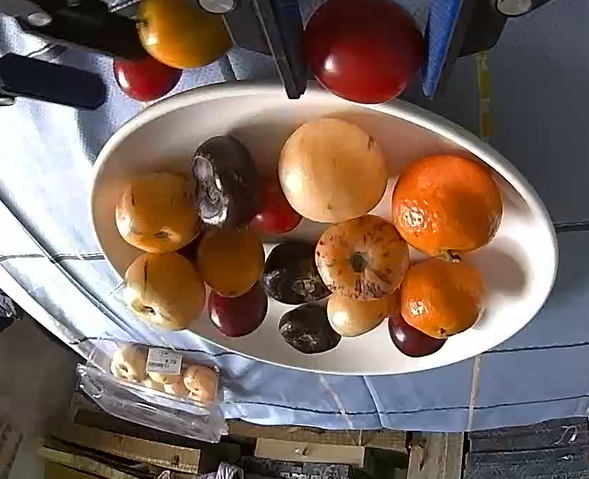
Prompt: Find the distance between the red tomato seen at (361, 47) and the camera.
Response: Approx. 10.3 centimeters

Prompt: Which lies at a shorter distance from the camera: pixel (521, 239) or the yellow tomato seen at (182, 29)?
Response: The yellow tomato seen at (182, 29)

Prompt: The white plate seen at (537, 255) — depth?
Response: Approx. 19.1 centimeters

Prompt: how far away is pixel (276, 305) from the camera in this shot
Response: Approx. 32.3 centimeters

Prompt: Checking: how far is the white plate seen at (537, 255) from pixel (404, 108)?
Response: Approx. 11.1 centimeters

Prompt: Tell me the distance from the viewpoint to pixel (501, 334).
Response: Approx. 25.2 centimeters

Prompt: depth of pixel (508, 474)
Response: Approx. 104.7 centimeters

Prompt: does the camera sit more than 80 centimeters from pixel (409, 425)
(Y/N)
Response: N

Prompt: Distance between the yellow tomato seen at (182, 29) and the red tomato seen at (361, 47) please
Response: Approx. 6.8 centimeters

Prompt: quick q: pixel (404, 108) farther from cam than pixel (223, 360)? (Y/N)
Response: N

